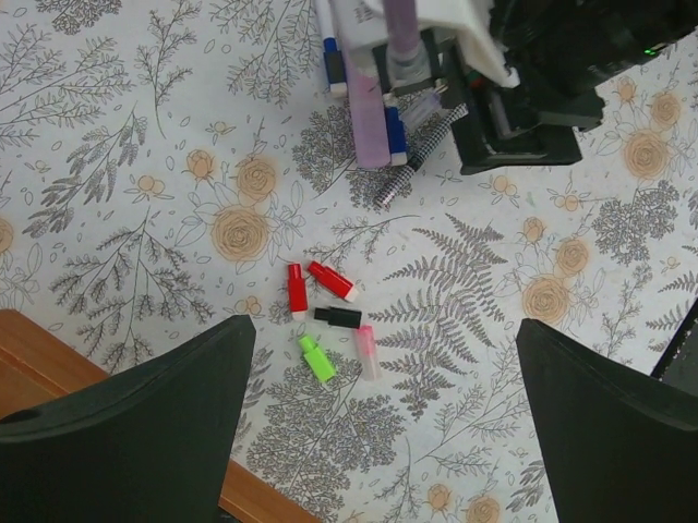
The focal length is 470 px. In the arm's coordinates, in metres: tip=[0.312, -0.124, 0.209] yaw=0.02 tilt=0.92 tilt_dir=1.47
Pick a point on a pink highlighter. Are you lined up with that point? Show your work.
Pink highlighter: pixel (363, 332)
Where the gripper would land if lowered straight down: (348, 303)
Error right in the picture ≈ 0.011 m
Error up in the picture ≈ -0.021 m
Picture right, in the arm's axes = (cos(yaw), sin(yaw)) = (cos(0.02), sin(0.02)) = (1.000, 0.020)
Picture up, in the arm's axes = (-sin(yaw), cos(yaw)) = (-0.020, 1.000)
Move = error right · picture right + error up · picture up = 0.011 · (1.000, 0.020) + (-0.021) · (-0.020, 1.000) = (0.011, -0.021) m
New position = tip + move = (0.312, -0.124) + (0.011, -0.021) = (0.323, -0.145) m
Distance to move = √(0.011² + (-0.021)²) = 0.024 m
Lined up (within 0.02 m)? 0.024 ≥ 0.02, so no
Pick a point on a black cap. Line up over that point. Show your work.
Black cap: pixel (338, 316)
Where the gripper would land if lowered straight down: (348, 303)
Error right in the picture ≈ -0.007 m
Error up in the picture ≈ -0.010 m
Picture right, in the arm's axes = (cos(yaw), sin(yaw)) = (cos(0.02), sin(0.02)) = (1.000, 0.020)
Picture up, in the arm's axes = (-sin(yaw), cos(yaw)) = (-0.020, 1.000)
Move = error right · picture right + error up · picture up = -0.007 · (1.000, 0.020) + (-0.010) · (-0.020, 1.000) = (-0.007, -0.010) m
New position = tip + move = (0.312, -0.124) + (-0.007, -0.010) = (0.305, -0.134) m
Distance to move = √((-0.007)² + (-0.010)²) = 0.012 m
Lined up before the move (within 0.02 m)? 0.012 < 0.02, so yes
